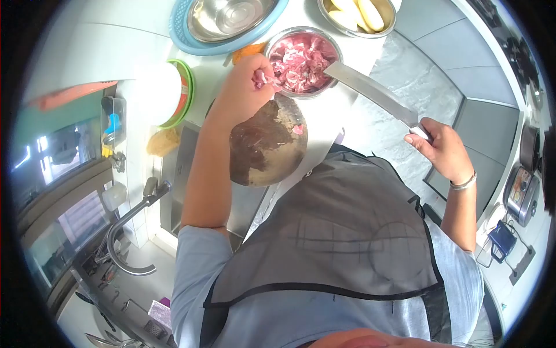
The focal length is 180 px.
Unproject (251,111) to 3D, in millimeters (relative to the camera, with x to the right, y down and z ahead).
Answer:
(-51, -90, 253)

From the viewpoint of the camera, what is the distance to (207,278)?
0.647 ft

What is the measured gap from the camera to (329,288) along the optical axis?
126mm

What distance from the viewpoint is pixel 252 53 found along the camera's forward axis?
15.09 inches

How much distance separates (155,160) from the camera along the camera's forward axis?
579 millimetres

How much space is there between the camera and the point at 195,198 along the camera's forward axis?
27.5 centimetres

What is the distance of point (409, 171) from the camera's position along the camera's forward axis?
4.071 ft

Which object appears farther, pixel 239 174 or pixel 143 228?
pixel 143 228

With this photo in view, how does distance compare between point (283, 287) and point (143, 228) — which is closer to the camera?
point (283, 287)

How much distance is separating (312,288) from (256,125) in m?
0.40

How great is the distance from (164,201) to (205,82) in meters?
0.57

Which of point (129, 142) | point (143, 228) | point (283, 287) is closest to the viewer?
point (283, 287)

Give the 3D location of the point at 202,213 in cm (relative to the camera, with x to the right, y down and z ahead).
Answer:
(-14.6, 7.4, 28.4)

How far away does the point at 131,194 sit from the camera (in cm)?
51.5

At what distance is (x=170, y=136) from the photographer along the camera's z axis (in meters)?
0.48

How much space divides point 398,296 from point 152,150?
0.71m

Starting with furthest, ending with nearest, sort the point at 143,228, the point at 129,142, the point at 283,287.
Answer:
the point at 143,228
the point at 129,142
the point at 283,287

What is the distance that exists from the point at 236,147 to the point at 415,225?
446mm

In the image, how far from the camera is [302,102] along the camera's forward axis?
3.747 ft

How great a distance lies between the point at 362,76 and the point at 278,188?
15.75 inches

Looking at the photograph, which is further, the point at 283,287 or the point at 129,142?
the point at 129,142

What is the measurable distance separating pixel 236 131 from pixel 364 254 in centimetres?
41.9

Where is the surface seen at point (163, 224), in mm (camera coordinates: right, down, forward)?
(-613, 264, 719)
